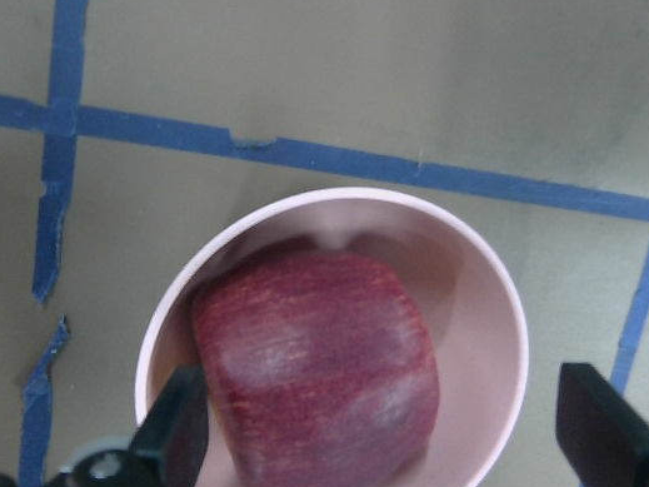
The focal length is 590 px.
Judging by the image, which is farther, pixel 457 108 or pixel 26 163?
pixel 457 108

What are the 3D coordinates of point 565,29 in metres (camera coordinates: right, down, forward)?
(0.093, -0.083, 0.223)

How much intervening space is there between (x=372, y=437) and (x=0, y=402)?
0.136 m

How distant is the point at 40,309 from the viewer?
0.683ft

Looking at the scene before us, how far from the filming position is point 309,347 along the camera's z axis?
171mm

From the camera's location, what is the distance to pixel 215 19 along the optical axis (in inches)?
7.77

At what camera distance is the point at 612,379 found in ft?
0.872

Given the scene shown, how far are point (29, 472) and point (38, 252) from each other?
86 mm

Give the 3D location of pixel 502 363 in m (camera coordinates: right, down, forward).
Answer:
(0.062, 0.042, 0.202)

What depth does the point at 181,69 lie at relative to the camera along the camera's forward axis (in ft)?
0.653

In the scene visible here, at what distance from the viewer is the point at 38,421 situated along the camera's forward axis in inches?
8.55

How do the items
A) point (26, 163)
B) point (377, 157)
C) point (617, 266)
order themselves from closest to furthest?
1. point (26, 163)
2. point (377, 157)
3. point (617, 266)

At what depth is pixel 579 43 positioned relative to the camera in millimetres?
225

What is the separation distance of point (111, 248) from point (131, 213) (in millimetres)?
14

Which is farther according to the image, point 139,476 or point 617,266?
point 617,266

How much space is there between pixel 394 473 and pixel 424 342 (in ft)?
0.191

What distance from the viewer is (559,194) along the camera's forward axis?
0.239 metres

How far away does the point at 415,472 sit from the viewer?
20.7 cm

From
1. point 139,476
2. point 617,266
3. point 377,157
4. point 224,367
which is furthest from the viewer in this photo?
point 617,266

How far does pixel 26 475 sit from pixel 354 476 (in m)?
0.128

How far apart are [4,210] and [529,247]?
198 millimetres

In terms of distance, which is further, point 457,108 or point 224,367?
point 457,108

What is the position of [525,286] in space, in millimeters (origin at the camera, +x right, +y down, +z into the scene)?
(85, 18, 245)
